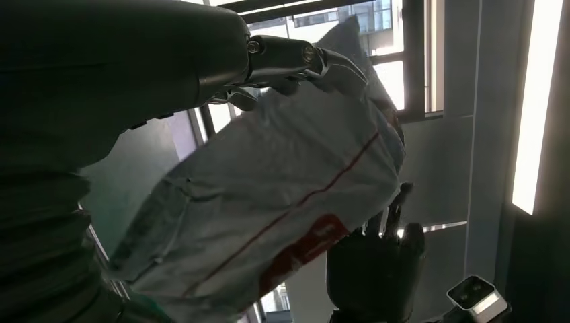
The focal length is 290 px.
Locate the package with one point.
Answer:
[269, 209]

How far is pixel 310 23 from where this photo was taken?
112.17 inches

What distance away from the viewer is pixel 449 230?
268.0 cm

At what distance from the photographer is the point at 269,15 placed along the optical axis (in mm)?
2791
